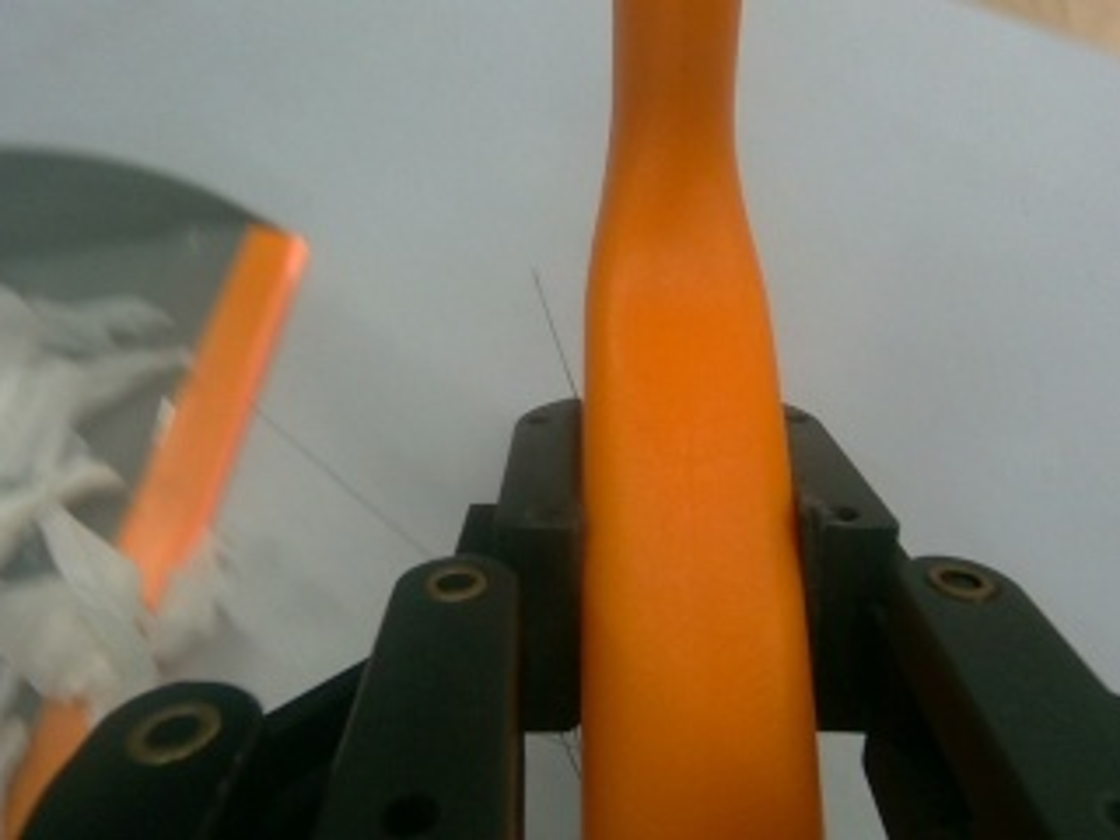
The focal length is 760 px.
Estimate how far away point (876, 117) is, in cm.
26.0
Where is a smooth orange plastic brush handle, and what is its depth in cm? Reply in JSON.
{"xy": [701, 726], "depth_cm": 7.2}
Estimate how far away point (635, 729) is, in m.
0.073
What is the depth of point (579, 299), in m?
0.217
